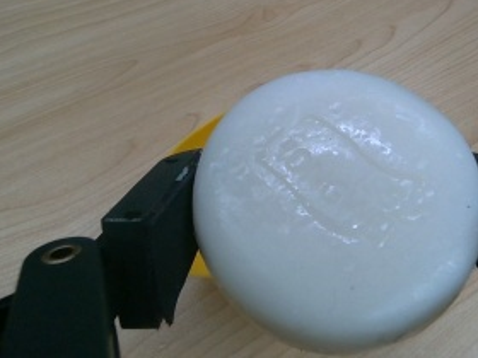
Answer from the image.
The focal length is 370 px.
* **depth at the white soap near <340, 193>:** 2.9 in.
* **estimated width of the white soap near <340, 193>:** 2.3 in.
